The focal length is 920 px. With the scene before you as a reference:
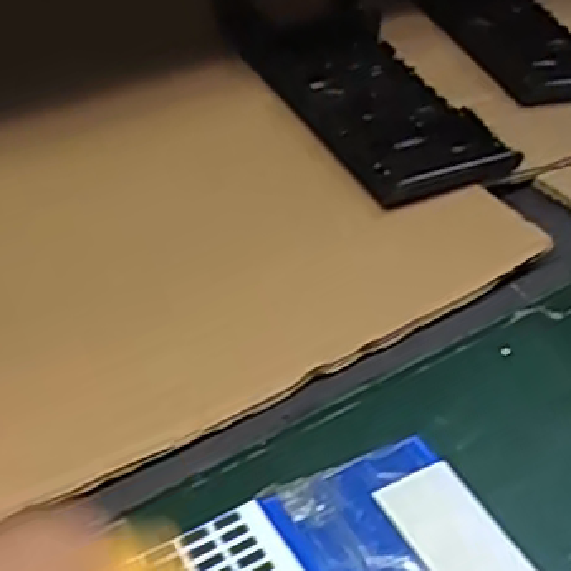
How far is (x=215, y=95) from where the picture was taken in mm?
498

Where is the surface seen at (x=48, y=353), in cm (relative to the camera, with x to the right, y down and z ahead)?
(-9.4, 2.7, 37.2)

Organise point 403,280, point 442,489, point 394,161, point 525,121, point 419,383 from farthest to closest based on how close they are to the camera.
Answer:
1. point 525,121
2. point 394,161
3. point 403,280
4. point 419,383
5. point 442,489

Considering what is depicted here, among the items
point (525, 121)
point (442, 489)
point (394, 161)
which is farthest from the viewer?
point (525, 121)

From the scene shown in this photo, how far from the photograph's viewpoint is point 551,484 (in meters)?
0.325

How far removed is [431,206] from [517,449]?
13.2cm

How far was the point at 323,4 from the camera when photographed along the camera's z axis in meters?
0.536

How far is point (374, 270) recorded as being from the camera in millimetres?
395

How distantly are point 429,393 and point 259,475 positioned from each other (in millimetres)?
79

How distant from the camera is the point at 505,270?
39.4 cm

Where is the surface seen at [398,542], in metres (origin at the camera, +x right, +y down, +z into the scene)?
(0.036, 0.082, 0.291)

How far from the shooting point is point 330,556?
284 mm

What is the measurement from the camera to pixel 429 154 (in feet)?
1.457

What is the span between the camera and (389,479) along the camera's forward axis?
31.0 centimetres

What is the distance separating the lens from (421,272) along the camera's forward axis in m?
0.393

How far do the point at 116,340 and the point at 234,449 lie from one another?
83mm

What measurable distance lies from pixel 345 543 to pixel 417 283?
0.443ft

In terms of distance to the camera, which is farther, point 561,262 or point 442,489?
point 561,262

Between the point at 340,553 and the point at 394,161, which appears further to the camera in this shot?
the point at 394,161

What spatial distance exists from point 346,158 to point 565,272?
0.117m

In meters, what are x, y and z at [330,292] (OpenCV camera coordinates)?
(0.019, 0.003, 0.391)

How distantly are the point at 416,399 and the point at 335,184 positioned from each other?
130 mm

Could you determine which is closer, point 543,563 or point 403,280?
point 543,563
